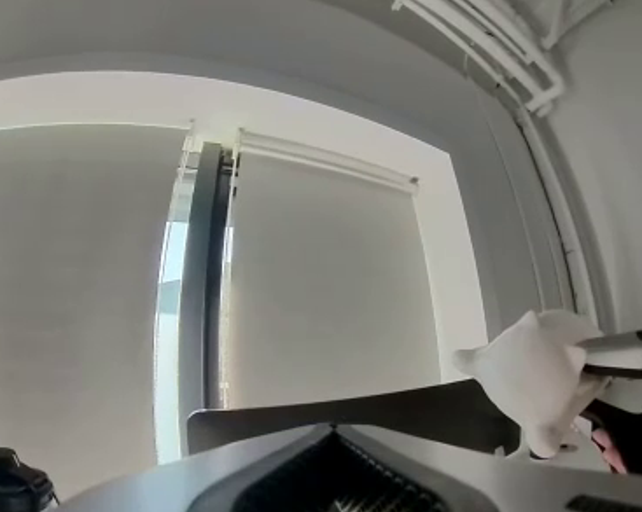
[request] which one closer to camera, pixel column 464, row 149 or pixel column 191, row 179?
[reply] pixel column 191, row 179
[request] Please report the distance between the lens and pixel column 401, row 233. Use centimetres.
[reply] 93.5
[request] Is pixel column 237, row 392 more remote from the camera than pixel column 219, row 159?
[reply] no
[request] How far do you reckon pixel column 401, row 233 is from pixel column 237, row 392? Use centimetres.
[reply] 74.3
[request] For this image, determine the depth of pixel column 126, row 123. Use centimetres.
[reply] 64.3
